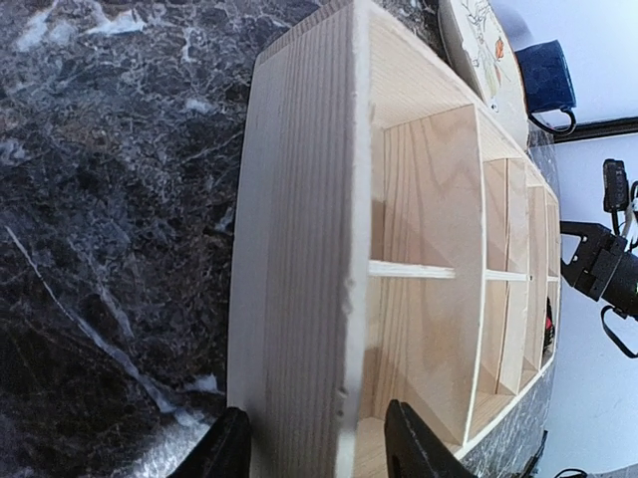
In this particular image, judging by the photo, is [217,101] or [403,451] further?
[217,101]

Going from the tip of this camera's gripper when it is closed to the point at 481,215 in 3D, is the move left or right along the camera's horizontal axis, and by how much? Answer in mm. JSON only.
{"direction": "right", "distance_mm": 66}

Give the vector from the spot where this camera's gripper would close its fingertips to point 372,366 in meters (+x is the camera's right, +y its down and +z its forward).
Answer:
(0.027, 0.006, 0.061)

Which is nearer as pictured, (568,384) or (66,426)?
(66,426)

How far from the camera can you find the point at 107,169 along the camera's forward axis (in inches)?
3.39

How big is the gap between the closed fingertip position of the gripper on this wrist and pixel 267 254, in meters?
0.052

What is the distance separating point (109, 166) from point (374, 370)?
0.140 metres

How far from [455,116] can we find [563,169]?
2.547ft

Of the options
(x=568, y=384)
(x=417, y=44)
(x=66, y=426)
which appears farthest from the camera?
(x=568, y=384)

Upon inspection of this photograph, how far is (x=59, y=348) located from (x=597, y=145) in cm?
95.5

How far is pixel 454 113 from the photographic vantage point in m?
0.135

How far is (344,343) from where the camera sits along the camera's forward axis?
71 millimetres

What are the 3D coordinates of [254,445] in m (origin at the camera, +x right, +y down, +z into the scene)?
(-0.017, 0.064, 0.092)

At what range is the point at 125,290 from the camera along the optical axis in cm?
8.9

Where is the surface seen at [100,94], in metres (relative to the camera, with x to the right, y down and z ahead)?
(-0.064, -0.044, 0.084)

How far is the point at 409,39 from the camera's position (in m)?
0.095

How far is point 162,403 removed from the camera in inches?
3.67

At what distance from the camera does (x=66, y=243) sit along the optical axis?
78 millimetres

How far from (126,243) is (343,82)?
7.5cm

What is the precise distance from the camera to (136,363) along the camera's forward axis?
8.9 cm

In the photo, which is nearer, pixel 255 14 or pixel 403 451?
pixel 403 451

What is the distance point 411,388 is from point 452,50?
0.780ft

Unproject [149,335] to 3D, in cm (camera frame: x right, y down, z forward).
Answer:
(-4.9, 2.9, 9.3)

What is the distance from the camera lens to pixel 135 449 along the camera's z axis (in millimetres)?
85

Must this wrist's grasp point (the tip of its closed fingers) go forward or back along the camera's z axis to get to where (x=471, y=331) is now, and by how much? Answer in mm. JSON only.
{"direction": "forward", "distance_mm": 30}

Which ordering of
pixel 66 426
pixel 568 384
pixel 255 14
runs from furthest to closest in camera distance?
pixel 568 384 → pixel 255 14 → pixel 66 426

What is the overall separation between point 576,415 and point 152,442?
0.906 meters
